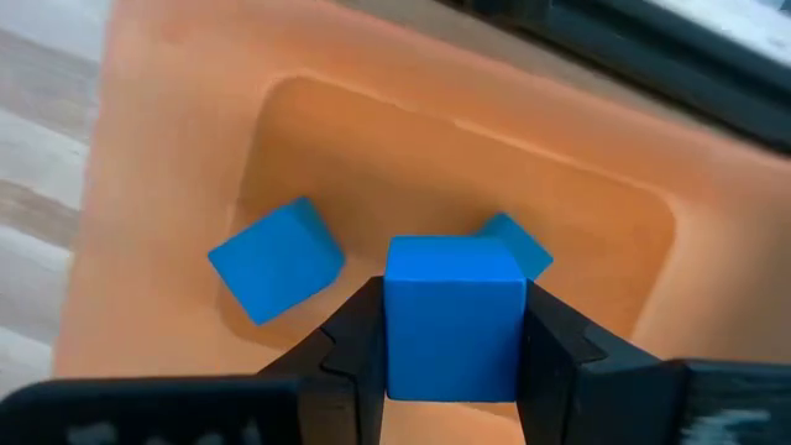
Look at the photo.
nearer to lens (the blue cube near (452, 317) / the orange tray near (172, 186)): blue cube
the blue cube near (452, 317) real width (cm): 3
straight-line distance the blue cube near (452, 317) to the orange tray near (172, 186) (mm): 131
